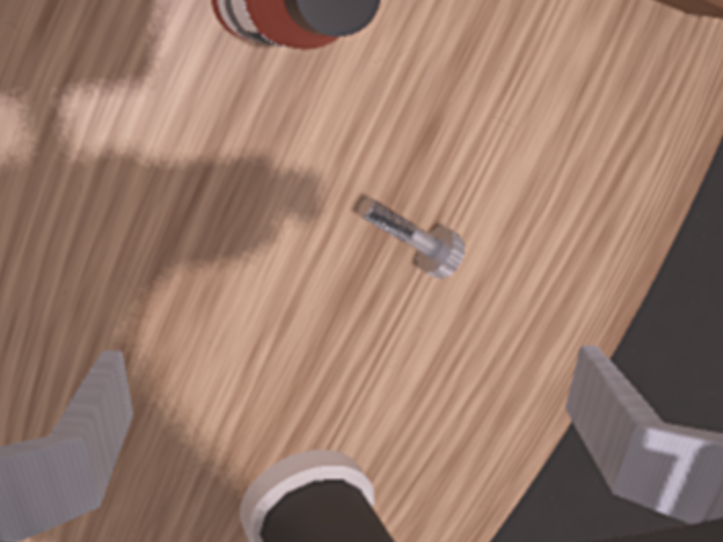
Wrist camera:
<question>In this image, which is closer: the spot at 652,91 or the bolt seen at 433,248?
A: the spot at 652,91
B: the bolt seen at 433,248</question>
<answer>B</answer>
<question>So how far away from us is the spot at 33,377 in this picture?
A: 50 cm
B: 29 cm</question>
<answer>B</answer>
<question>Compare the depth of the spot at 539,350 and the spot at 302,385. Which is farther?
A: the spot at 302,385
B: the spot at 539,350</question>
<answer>B</answer>
